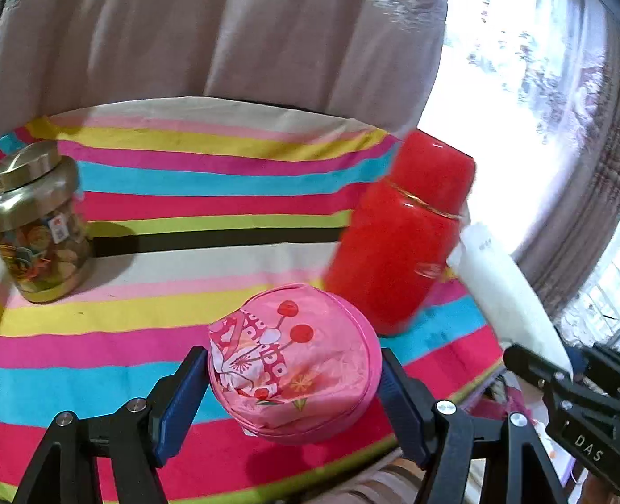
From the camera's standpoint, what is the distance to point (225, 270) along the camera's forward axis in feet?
1.111

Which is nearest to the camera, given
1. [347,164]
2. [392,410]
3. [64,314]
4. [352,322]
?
[392,410]

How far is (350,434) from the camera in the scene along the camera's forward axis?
210 millimetres

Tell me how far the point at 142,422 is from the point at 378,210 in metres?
0.252

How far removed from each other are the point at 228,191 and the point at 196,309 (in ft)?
0.933

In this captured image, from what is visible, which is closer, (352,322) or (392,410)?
(392,410)

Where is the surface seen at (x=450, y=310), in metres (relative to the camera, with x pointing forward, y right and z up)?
(0.391, 0.225, -0.087)

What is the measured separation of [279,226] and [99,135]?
413 millimetres

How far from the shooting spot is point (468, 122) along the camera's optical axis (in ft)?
2.479

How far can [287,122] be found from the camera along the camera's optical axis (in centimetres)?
57.1

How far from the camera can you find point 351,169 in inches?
24.21

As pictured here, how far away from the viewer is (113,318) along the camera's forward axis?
0.234 meters

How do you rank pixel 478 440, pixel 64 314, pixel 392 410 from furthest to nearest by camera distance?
1. pixel 64 314
2. pixel 392 410
3. pixel 478 440

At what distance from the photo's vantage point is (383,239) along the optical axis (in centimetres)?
26.1

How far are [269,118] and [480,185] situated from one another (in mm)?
908

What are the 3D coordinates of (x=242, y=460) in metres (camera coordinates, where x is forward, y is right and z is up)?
(0.169, -0.052, -0.166)

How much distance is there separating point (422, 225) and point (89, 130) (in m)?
0.593

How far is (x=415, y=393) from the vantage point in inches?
3.08

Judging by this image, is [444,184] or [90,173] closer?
[444,184]

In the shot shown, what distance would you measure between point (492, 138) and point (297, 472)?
1155 millimetres

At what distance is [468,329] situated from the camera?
0.367 m

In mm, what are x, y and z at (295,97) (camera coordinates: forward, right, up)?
(564, -27, 357)
